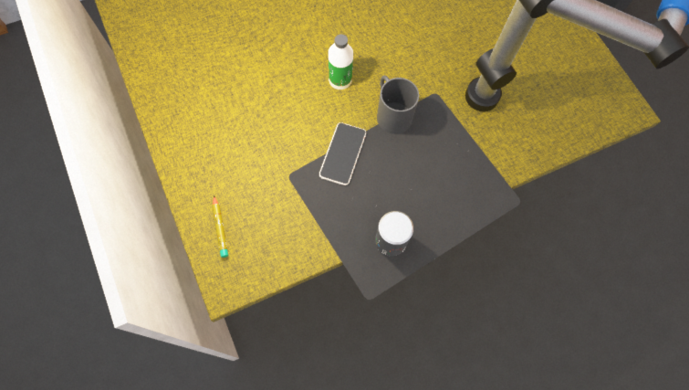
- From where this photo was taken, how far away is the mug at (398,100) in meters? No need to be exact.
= 1.3
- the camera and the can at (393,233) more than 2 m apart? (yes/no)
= no
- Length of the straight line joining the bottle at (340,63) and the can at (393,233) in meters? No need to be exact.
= 0.4
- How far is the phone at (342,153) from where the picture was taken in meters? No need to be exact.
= 1.3
